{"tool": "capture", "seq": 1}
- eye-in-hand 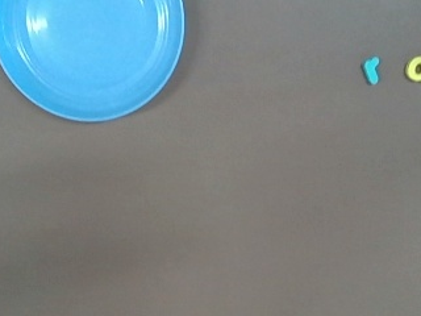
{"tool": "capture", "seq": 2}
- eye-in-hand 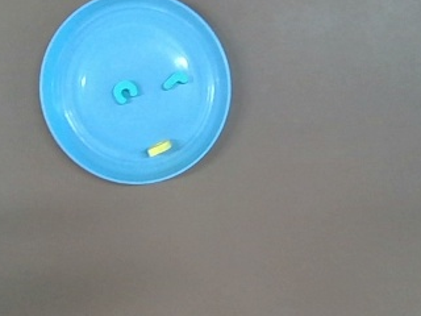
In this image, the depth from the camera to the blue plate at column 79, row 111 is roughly 53.9 cm.
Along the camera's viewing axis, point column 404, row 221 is 58.6 cm out.
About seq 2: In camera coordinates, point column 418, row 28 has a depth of 56.0 cm.
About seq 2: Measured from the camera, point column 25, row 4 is 53.0 cm away.
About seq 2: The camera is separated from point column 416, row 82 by 56.7 cm.
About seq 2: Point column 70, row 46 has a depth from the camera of 52.6 cm.
